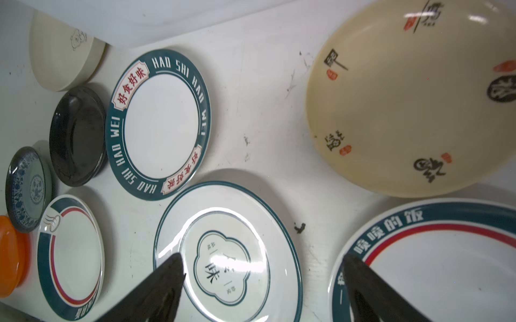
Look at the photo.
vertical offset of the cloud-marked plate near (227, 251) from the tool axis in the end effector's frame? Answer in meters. down: 0.095 m
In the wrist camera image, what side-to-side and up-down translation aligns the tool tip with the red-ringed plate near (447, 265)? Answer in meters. right: 0.148 m, then down: 0.046 m
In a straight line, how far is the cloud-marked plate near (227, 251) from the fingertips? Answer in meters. 0.130 m
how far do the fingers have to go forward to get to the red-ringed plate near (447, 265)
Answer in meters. 0.029 m
